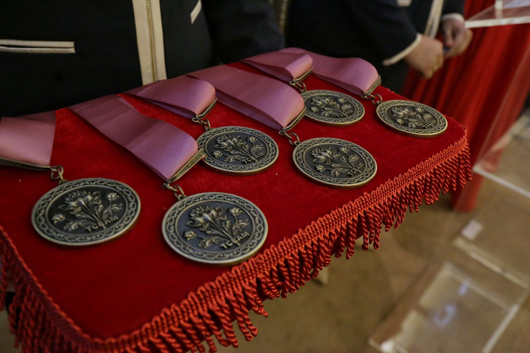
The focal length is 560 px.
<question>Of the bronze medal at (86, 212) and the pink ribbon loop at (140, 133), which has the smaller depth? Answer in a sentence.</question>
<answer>The bronze medal is in front.</answer>
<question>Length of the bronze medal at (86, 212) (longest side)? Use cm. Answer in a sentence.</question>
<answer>I'd say 6.9 cm.</answer>
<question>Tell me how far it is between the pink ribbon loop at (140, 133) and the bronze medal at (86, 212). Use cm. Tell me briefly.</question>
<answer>Roughly 9.1 cm in a straight line.</answer>
